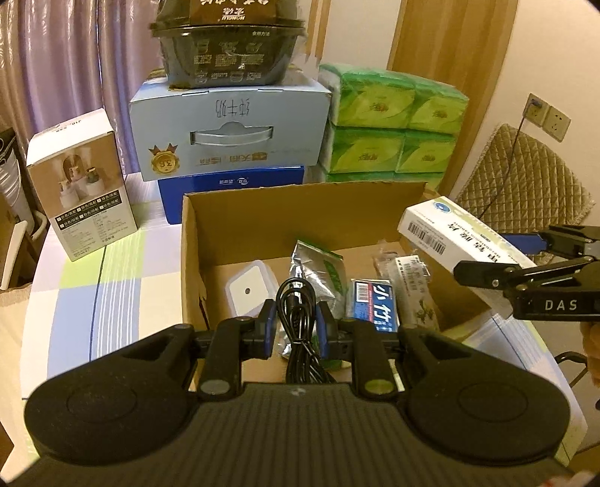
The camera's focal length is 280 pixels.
- Depth ordering question: the spot at pixel [313, 244] in front of the spot at pixel [467, 150] relative to the camera? Write 1 for yes and 0 for no.
- 1
- Between the spot at pixel [437, 245] and the spot at pixel [313, 244], how far is it?
- 19.1 centimetres
- Next, the distance between the spot at pixel [467, 150] and the spot at pixel [483, 159].
- 12.2 centimetres
- Which of the spot at pixel [483, 159] and the spot at pixel [377, 373] is at the front, depth-wise?
- the spot at pixel [377, 373]
- How far apart, point to point, are the spot at pixel [436, 161] and the spot at pixel [83, 266]?
- 64.9 centimetres
- From this vantage point, how far off is the spot at pixel [437, 245]?
- 24.1 centimetres
- What is the depth value of the spot at pixel [436, 161]?
- 47.9 centimetres
- distance camera the spot at pixel [83, 266]
- 34.2 centimetres
